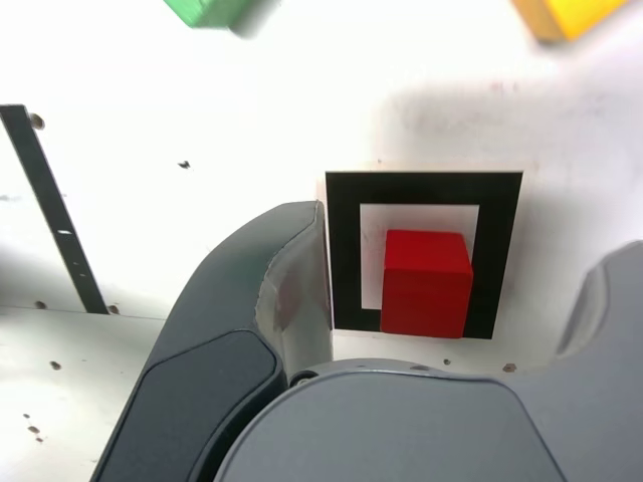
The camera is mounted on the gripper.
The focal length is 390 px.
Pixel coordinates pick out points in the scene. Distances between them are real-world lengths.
Please compute the straight-line distance between pixel 641,194 and pixel 60,125. Reply in plain English.
About 12.1 inches apart.
How long would a straight line from pixel 173,281 to pixel 480,367 be? Reply in plain English.
Close to 8.2 inches.
Depth reading at pixel 633,141? Reply in plain English.
About 6.9 inches from the camera.
Measure how far pixel 633,141 and pixel 271,77 are from each other. Reply in plain English.
6.6 inches
Which of pixel 641,194 or pixel 480,367 is the shorter distance from the camera? Reply in plain English.
The closer one is pixel 641,194.
Given pixel 271,77 and pixel 173,281, return the one farther from the camera. Reply in plain English.
Pixel 173,281, it's more distant.
